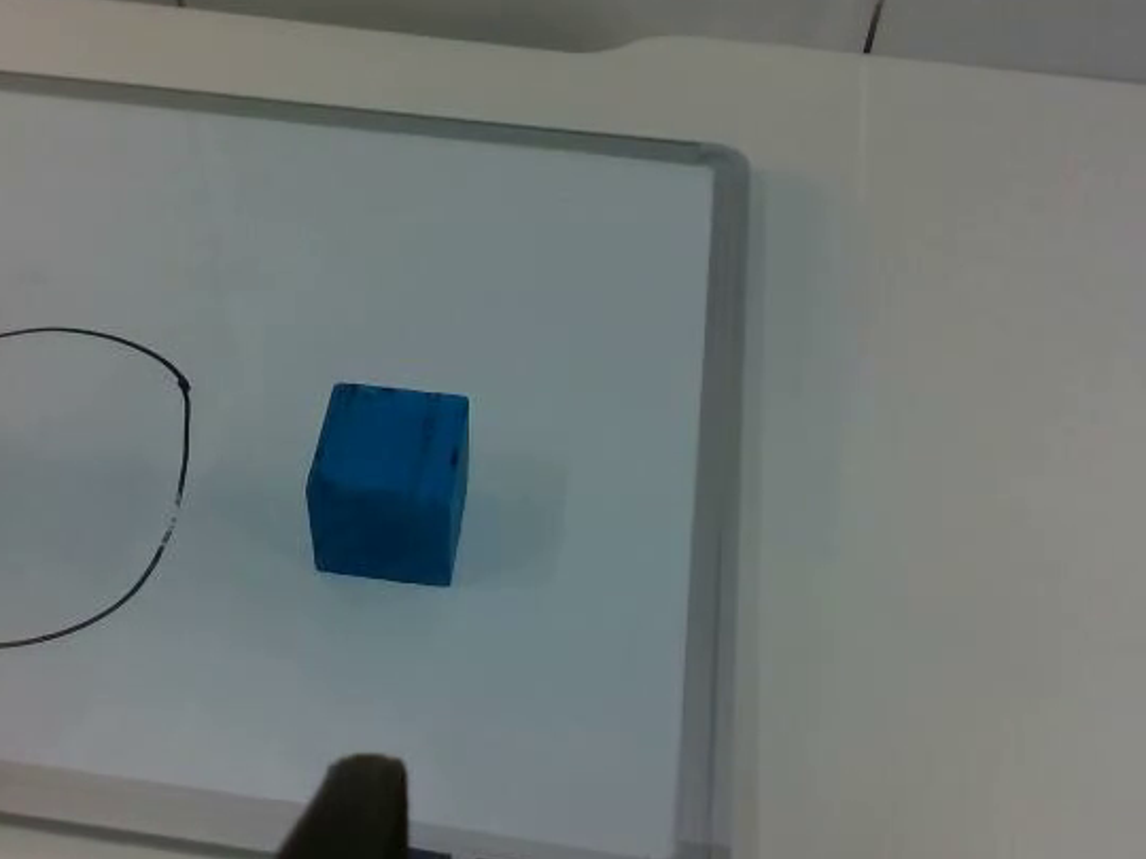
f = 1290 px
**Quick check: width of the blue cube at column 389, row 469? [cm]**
It's about 5.4 cm across.

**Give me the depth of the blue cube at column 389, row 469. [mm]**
About 437 mm.

